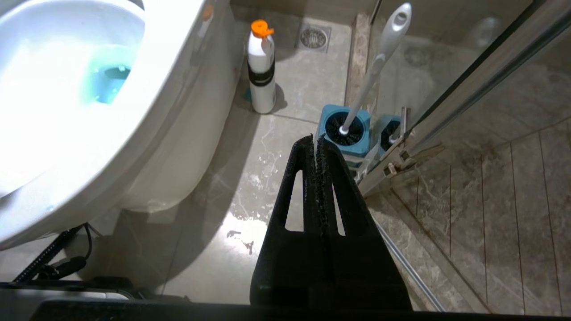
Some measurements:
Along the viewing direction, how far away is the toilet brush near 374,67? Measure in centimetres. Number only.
39.9
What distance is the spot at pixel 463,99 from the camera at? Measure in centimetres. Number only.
27.1
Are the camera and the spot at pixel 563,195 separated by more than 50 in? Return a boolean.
false
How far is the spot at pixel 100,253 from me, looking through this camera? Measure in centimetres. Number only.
65.5
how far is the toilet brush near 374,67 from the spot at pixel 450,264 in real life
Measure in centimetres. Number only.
50.9
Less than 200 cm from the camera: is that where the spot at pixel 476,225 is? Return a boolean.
true
